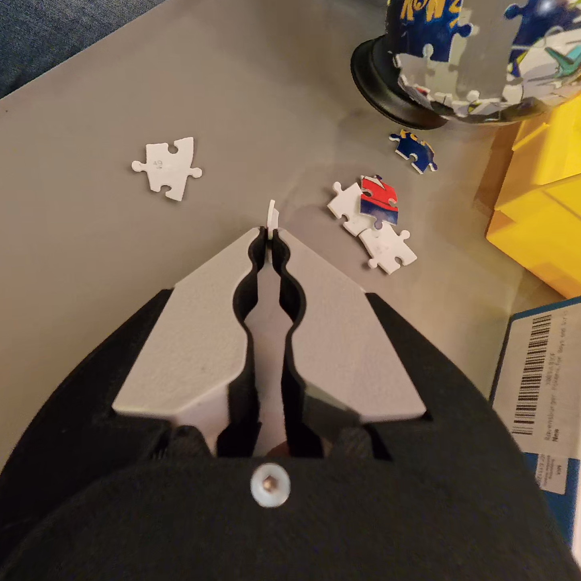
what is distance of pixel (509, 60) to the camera 14.5cm.
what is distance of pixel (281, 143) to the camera 19.3cm.
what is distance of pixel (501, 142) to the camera 26.6cm.
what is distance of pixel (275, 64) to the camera 21.1cm.
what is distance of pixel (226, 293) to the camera 9.3cm.
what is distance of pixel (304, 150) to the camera 19.8cm.
